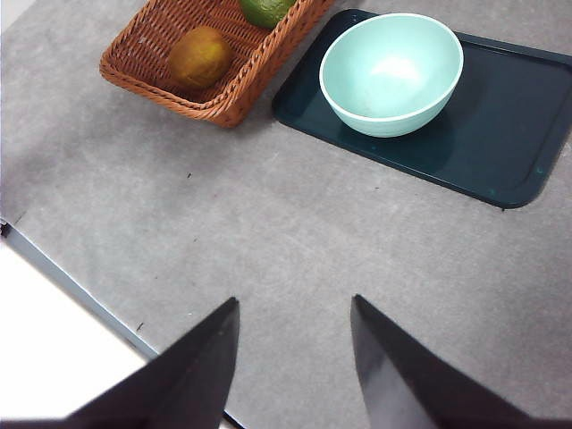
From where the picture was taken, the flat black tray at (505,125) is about 35.7 cm away.
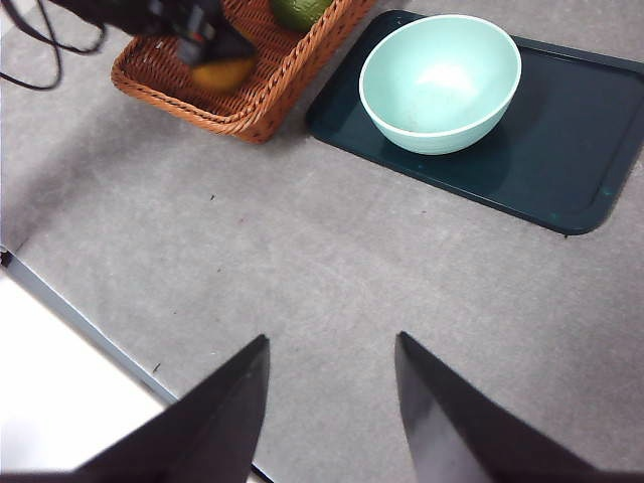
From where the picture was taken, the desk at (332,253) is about 37.1 cm away.
